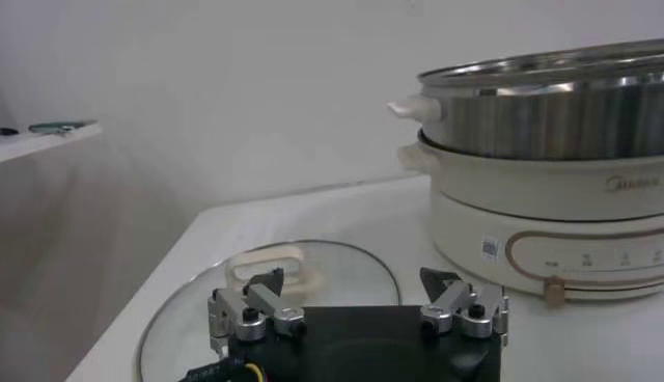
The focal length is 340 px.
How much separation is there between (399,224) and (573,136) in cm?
29.3

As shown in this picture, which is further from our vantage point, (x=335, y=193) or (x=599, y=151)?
(x=335, y=193)

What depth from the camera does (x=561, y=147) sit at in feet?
0.900

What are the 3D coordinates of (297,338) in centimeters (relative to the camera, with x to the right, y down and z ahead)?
(-1.7, 6.5, 15.4)

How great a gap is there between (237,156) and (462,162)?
1.586ft

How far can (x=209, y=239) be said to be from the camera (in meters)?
0.579

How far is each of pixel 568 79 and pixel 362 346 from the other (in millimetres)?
249

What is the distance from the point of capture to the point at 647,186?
10.69 inches

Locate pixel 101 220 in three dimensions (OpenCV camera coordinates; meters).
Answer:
(-0.502, 0.056, 0.724)

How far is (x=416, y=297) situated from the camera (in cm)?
37.2

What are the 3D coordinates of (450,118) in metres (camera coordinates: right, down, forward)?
(0.116, -0.075, 0.340)

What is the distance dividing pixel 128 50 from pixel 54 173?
30.1 cm

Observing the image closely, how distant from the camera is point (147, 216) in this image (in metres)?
0.727

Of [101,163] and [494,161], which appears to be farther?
[101,163]

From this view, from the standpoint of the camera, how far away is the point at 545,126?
0.900 feet

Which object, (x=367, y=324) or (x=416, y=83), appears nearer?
(x=367, y=324)

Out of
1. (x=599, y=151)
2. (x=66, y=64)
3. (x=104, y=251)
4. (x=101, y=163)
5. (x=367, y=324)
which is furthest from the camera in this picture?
(x=104, y=251)

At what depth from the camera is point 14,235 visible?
0.724m

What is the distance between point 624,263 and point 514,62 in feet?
1.040

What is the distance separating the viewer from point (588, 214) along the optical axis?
0.944ft

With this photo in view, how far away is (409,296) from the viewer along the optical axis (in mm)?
375

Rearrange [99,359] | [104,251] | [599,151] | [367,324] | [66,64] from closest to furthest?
1. [367,324]
2. [599,151]
3. [99,359]
4. [66,64]
5. [104,251]

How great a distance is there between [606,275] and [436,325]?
0.808 ft
